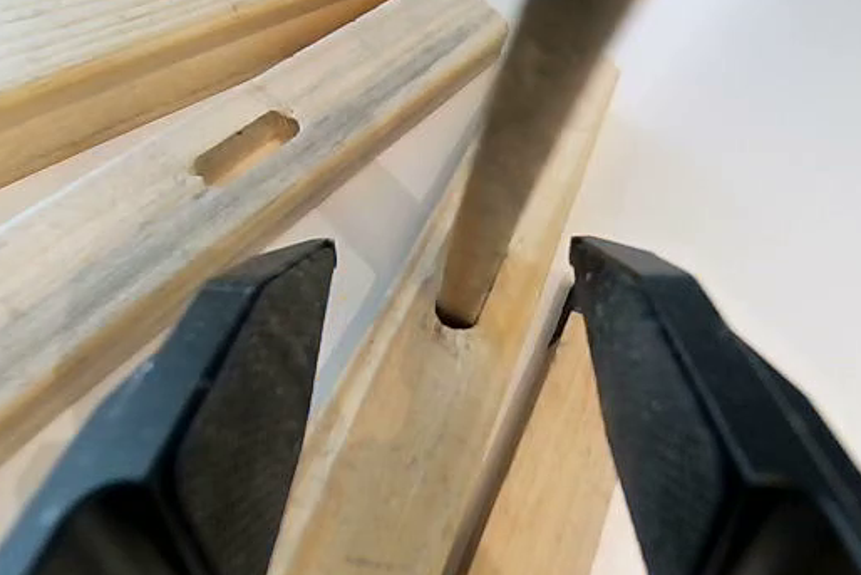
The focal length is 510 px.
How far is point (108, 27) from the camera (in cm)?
13.3
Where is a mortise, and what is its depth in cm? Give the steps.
Position in the image: (263, 134)
Edge pixels: (201, 177), (292, 118)
Span in the image = √((292 − 201)² + (177 − 118)²) = 108 px
Actual span ≈ 3.0 cm
Distance from the camera = focal length × actual span / span in the image = 510 × 3.0 / 108 = 14.2 cm
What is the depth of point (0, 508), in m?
0.098
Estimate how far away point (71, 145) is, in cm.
13.5
